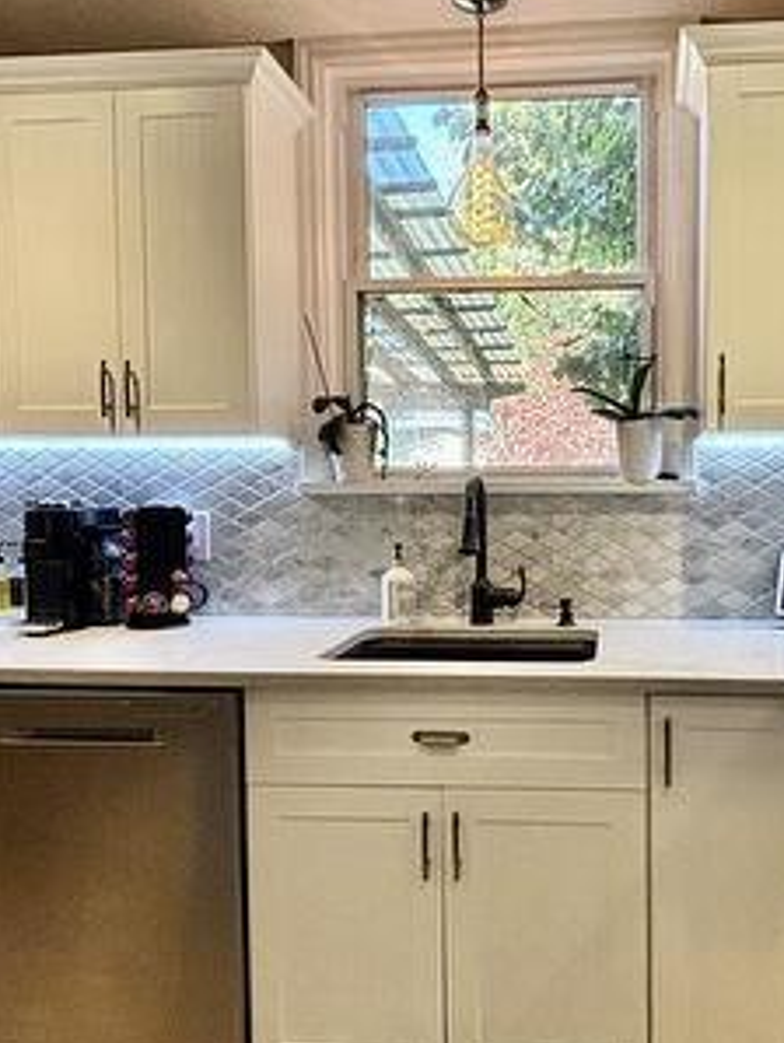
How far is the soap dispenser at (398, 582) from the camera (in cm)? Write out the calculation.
Endpoints: (398, 541), (398, 623)
True size ≈ 21.2 cm
Size in pixels = 623 − 541 = 82 px
Focal length ≈ 1000 px
Distance = focal length × true size ÷ size in pixels = 1000 × 21.2 ÷ 82 = 258.5 cm
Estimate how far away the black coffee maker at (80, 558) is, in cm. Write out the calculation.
Endpoints: (73, 502), (73, 630)
True size ≈ 32.3 cm
Size in pixels = 630 − 502 = 128 px
Distance = focal length × true size ÷ size in pixels = 1000 × 32.3 ÷ 128 = 252.3 cm
